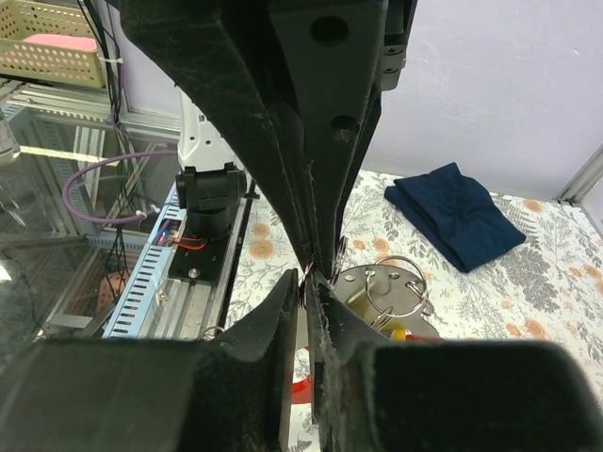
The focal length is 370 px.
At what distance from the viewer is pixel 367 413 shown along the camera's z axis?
0.03 meters

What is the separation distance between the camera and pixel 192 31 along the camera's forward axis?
7.2cm

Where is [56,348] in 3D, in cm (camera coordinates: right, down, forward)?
(-2.4, 1.1, 3.5)

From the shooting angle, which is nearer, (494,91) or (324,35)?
(324,35)

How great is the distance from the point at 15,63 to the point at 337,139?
0.96 m

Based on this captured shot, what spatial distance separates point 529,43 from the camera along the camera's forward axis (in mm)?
636

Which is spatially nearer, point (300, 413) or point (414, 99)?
point (300, 413)

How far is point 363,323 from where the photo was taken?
0.296 ft

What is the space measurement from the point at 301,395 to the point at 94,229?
1.796ft

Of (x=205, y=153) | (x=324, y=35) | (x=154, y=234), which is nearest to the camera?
(x=324, y=35)

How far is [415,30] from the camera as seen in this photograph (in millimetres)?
631

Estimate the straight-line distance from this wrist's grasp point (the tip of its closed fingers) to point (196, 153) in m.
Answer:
0.33

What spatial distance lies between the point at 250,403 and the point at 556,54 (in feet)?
2.70

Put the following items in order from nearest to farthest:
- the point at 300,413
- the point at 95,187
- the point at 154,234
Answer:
1. the point at 300,413
2. the point at 154,234
3. the point at 95,187

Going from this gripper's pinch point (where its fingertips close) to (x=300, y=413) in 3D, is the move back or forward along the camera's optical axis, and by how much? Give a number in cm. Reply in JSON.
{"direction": "back", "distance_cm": 4.2}

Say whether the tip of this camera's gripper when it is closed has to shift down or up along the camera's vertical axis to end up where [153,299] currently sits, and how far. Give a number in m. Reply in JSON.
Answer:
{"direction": "down", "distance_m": 0.073}

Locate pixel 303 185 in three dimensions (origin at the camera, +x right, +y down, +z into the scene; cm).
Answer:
(0.0, -1.5, 12.3)

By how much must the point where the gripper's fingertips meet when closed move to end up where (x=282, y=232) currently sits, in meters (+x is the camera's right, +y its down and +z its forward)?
(-0.036, -0.015, 0.457)

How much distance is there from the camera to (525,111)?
2.373 feet

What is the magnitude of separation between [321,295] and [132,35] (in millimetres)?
81

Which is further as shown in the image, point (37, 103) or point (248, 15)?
point (37, 103)

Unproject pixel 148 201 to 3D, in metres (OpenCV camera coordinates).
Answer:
(-0.259, -0.047, 0.609)

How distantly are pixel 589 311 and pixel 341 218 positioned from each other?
25.70 inches

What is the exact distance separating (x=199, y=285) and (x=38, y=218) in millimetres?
271

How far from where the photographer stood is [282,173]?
11.8 cm

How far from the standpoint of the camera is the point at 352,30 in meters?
0.07

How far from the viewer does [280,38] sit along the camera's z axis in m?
0.07
